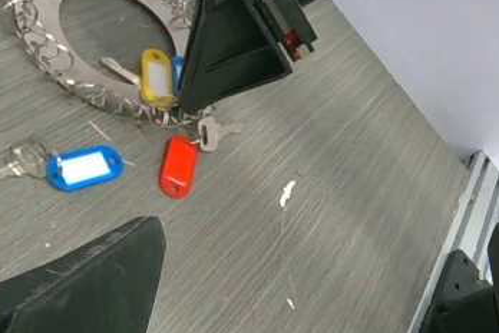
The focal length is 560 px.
Prompt: which direction should the gripper slide sideways so it gets farther from the red-tagged key at pixel (178, 171)?
Response: Right.

Prompt: Toward which side of the frame must the silver key at pixel (27, 157) be moved to get to the yellow tag at pixel (155, 63)? Say left or right.
Response: Right.

Prompt: Work out the camera-relative left/right, up/down and forward/back move that takes the blue tag at pixel (82, 168) to the spot where the silver key at pixel (27, 157) is.
Response: Left: 2.3 centimeters, then up: 0.6 centimeters, then back: 1.6 centimeters.

